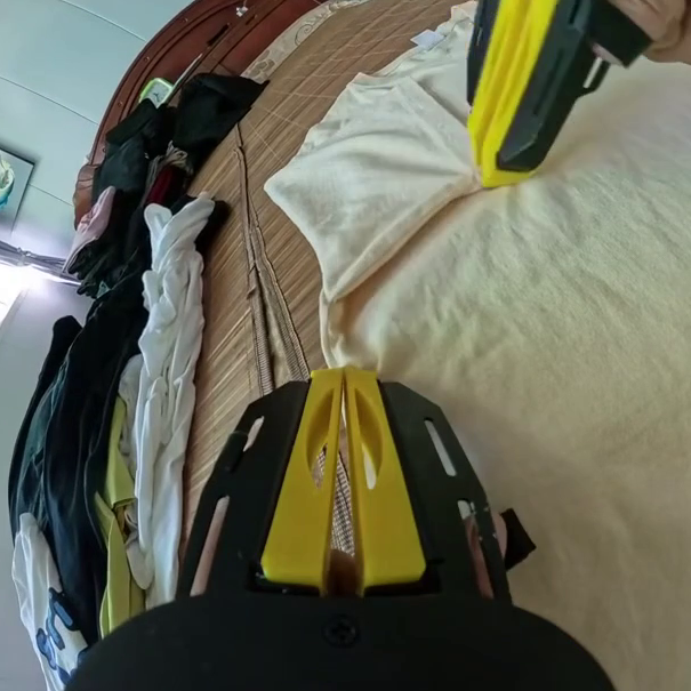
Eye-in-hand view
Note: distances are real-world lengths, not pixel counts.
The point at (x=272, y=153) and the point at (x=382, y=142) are 31.6 cm apart.
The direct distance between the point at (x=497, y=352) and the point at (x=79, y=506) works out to 43.8 cm.
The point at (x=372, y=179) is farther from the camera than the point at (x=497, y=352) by 10.4 cm.
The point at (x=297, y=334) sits 23.2 cm from the camera.
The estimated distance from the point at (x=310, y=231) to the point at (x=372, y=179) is 6.3 cm.
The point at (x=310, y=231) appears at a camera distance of 24.8 cm.
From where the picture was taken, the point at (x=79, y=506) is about 26.6 cm away.
